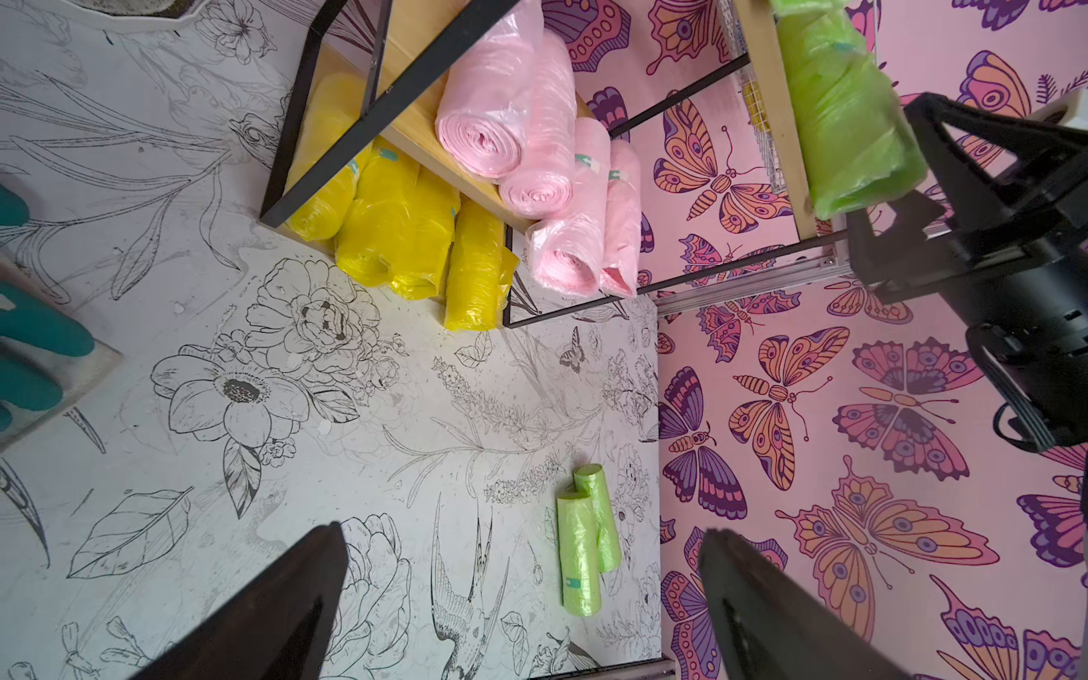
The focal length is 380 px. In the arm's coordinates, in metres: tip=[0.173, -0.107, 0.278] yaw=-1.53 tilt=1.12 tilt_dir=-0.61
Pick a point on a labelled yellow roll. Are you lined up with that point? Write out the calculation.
Labelled yellow roll: pixel (334, 107)
Spot straight below the gripper: (211, 502)
Offset right in the picture ≈ 0.010 m
Offset up in the picture ≈ 0.291 m
Picture right, in the arm's axes = (cos(yaw), sin(yaw)) = (cos(-1.53), sin(-1.53)) = (0.041, -0.999)
Picture up, in the arm's axes = (-sin(yaw), cos(yaw)) = (0.999, 0.041)
Move = offset right × picture right + offset up × picture up = 0.010 × (0.041, -0.999) + 0.291 × (0.999, 0.041) = (0.291, 0.002) m
New position = tip + move = (0.173, -0.107) + (0.291, 0.002) = (0.464, -0.105) m
Length of the move = √(0.291² + 0.002²) = 0.291 m
Lined up (within 0.02 m)? 0.291 ≥ 0.02, so no
